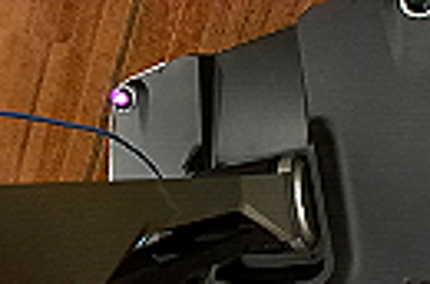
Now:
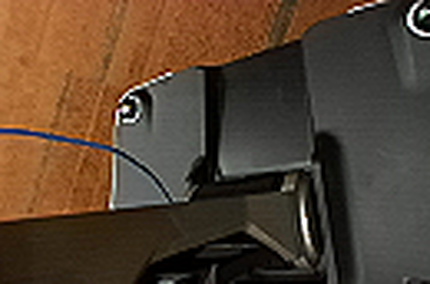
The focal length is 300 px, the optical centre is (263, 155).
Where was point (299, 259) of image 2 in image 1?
[295, 239]
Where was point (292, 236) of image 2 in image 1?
[288, 217]
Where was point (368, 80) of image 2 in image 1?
[362, 63]
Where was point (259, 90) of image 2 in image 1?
[254, 77]
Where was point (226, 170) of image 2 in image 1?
[222, 156]
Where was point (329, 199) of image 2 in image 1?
[324, 182]
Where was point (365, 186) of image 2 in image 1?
[360, 168]
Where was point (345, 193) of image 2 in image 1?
[340, 175]
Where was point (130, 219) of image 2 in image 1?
[121, 192]
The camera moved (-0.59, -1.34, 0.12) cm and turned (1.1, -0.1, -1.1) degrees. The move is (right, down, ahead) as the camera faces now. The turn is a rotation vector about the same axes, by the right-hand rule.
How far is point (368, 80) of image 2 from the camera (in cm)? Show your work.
Same point in image 1: (362, 63)
Lens distortion: small
Without the rotation = (362, 63) rotated by (-1.1, 0.1, 1.1) degrees = (364, 71)
Parallax in y = 71 - 80 = -9 px, too small to triangulate
Depth by eye ≈ 41.9 cm
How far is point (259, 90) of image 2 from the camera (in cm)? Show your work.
Same point in image 1: (254, 77)
Lens distortion: small
Without the rotation = (254, 77) rotated by (-1.1, 0.1, 1.1) degrees = (256, 83)
Parallax in y = 83 - 90 = -7 px, too small to triangulate
Depth by eye ≈ 53.7 cm
